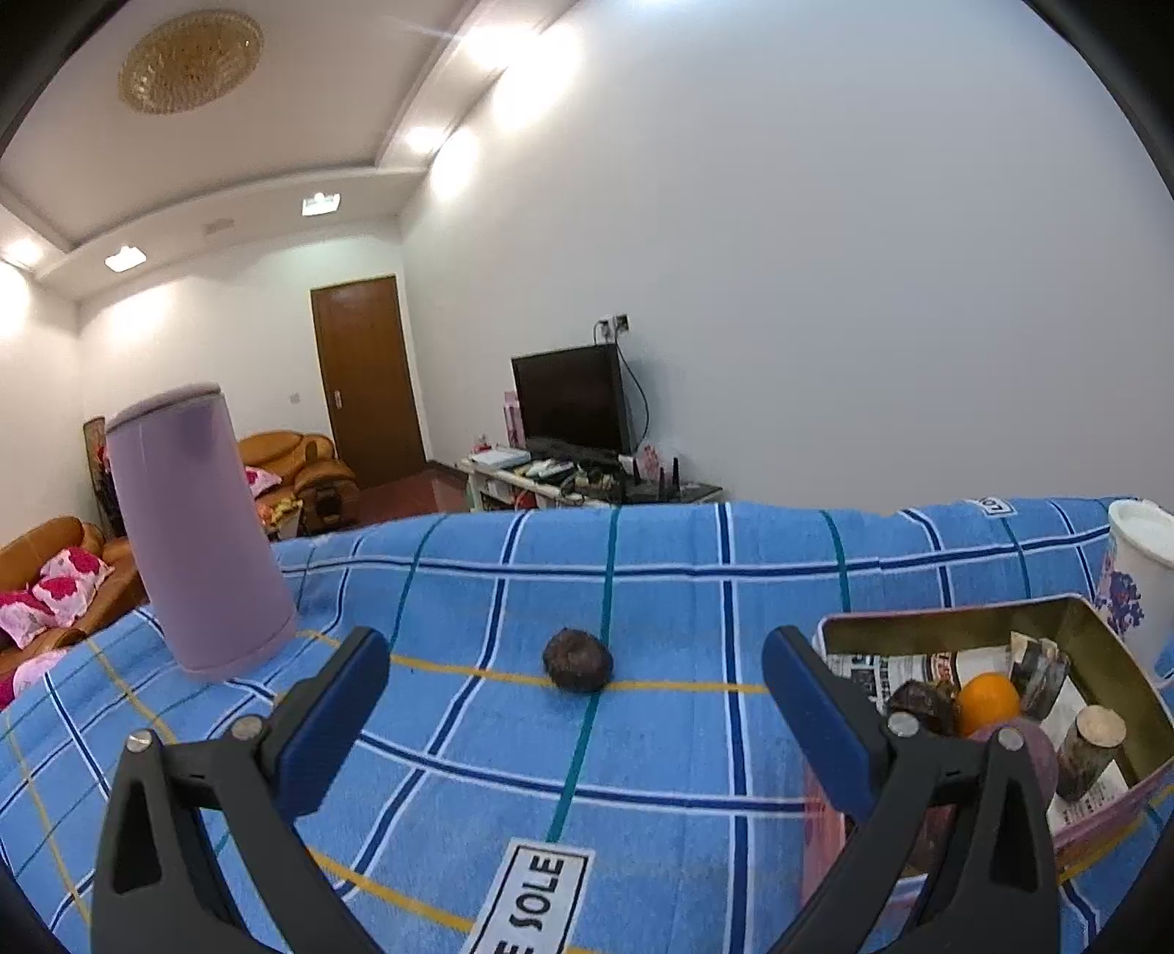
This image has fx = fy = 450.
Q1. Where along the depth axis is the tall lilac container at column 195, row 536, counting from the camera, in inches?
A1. 9.8 inches

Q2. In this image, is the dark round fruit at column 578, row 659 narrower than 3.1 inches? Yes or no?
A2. yes

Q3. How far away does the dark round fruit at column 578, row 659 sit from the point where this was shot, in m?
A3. 0.244 meters

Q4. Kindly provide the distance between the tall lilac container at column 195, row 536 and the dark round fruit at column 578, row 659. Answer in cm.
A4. 29.4 centimeters

